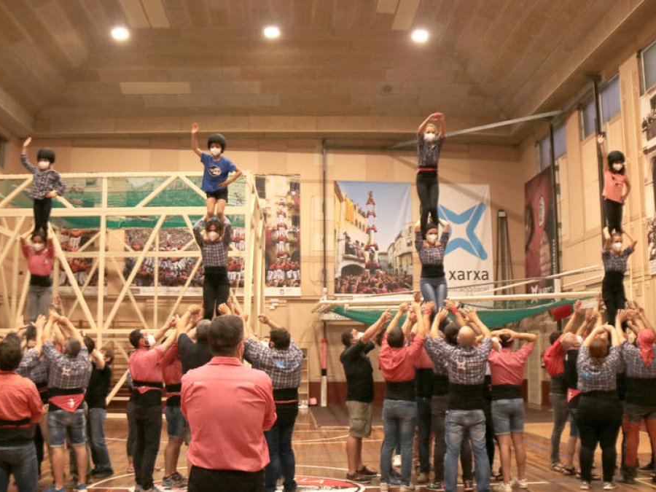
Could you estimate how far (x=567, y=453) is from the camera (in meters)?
9.25

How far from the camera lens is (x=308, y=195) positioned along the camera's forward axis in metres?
20.6

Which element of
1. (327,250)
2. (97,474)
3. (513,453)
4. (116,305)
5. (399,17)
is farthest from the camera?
(327,250)

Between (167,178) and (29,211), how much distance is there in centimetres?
271

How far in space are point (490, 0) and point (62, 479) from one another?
13.1 m

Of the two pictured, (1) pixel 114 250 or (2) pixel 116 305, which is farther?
(1) pixel 114 250

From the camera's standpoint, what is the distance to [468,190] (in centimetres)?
2103

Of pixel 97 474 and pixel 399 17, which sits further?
pixel 399 17

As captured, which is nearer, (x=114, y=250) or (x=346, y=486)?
(x=346, y=486)

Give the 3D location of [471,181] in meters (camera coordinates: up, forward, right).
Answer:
(1.91, 21.12, 4.26)

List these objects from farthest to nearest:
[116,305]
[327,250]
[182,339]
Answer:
[327,250]
[116,305]
[182,339]

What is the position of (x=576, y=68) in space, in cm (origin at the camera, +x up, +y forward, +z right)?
(405, 1624, 567)

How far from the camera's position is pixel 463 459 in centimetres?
838

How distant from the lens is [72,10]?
16261mm

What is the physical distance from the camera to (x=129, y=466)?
383 inches

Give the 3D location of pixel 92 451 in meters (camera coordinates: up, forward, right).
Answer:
(-2.71, 9.33, -3.11)

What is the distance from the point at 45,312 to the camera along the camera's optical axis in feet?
33.8

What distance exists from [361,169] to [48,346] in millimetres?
14201

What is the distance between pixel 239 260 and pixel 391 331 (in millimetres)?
12005

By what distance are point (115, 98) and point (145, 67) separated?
1554 mm

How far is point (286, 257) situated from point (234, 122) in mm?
4113

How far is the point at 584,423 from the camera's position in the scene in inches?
310

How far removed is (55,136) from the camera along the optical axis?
66.4 ft
